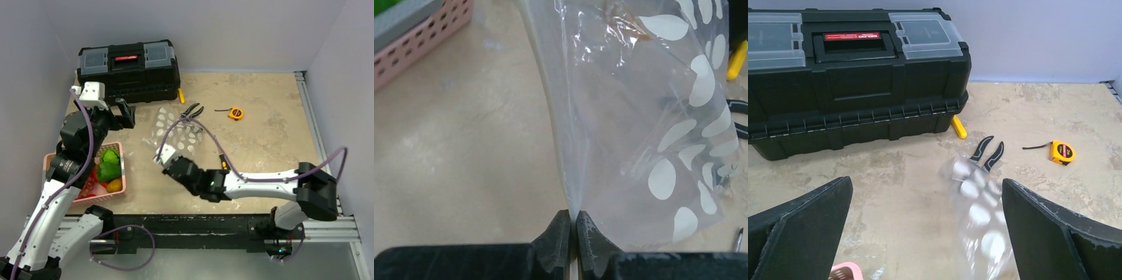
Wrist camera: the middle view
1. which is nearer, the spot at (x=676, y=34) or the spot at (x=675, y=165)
The spot at (x=676, y=34)
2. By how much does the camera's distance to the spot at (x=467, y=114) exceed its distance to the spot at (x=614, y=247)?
20.8 centimeters
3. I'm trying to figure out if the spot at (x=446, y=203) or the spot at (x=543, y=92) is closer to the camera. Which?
The spot at (x=446, y=203)
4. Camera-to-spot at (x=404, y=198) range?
25.1 centimeters
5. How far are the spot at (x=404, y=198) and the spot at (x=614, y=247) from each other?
22.5 centimeters
